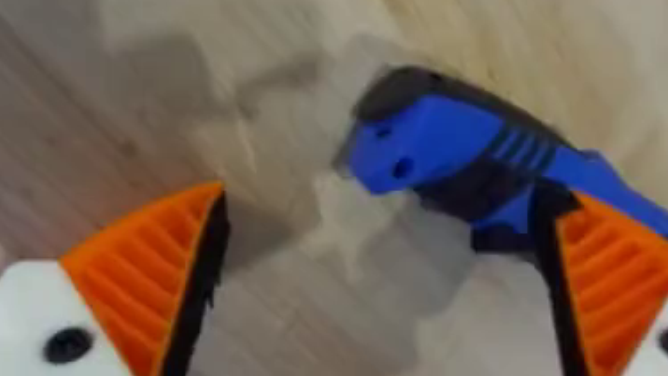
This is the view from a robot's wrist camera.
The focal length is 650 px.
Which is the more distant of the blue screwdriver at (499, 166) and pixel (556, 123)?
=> Pixel (556, 123)
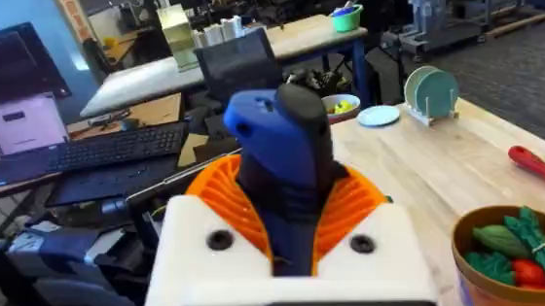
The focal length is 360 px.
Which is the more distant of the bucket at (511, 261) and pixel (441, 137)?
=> Pixel (441, 137)
